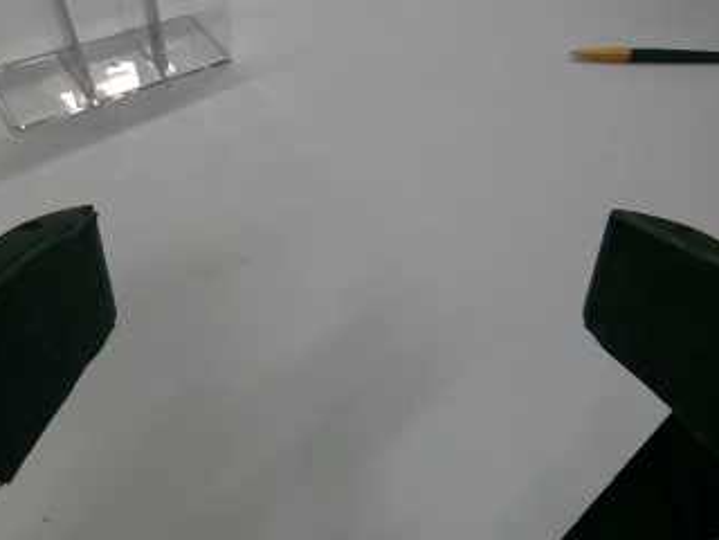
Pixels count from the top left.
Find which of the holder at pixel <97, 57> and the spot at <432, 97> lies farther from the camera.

The spot at <432, 97>

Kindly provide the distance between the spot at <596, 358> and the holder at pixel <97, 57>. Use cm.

~26.3 centimetres

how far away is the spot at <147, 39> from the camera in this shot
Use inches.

~9.3 inches

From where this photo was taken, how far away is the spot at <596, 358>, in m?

~0.203 metres

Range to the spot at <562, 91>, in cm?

~30.7 centimetres

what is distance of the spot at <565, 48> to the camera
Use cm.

~33.6 centimetres

